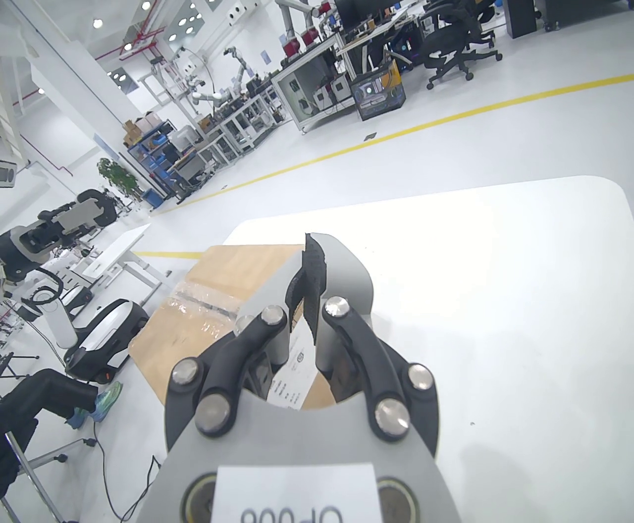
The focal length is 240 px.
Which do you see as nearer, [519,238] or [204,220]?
[519,238]

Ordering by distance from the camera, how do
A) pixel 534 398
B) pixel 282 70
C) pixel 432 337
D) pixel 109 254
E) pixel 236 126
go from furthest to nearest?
pixel 236 126 > pixel 282 70 > pixel 109 254 > pixel 432 337 > pixel 534 398

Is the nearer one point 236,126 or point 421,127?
point 421,127

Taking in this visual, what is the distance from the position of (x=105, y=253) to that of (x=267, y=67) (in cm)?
534.6

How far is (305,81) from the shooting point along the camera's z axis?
10.383 ft

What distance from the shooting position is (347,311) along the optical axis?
82 mm

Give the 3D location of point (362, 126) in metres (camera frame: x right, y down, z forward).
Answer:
(0.581, -1.385, 2.586)

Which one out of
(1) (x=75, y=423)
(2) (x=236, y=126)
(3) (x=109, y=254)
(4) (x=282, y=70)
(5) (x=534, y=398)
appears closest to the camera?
(5) (x=534, y=398)

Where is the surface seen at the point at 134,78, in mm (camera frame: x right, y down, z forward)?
(-4010, -4018, 5166)

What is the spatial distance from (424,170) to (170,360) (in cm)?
171.2

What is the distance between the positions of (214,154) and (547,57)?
16.731 ft

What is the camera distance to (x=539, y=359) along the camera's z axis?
0.235 m

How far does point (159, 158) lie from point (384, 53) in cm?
467.6

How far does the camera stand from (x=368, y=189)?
1732mm

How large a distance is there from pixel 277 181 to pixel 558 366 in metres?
2.867

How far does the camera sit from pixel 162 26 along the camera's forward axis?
205.10 inches

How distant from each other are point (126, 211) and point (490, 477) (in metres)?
7.217

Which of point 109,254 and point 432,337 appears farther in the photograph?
point 109,254

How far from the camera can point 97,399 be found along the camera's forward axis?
4.960 feet

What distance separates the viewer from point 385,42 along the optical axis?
8.408 ft

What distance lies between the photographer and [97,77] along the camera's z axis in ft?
14.273

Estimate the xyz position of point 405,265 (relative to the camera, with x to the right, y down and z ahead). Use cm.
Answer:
(16.7, 2.4, 41.1)

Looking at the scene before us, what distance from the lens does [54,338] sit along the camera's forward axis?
1.556 meters
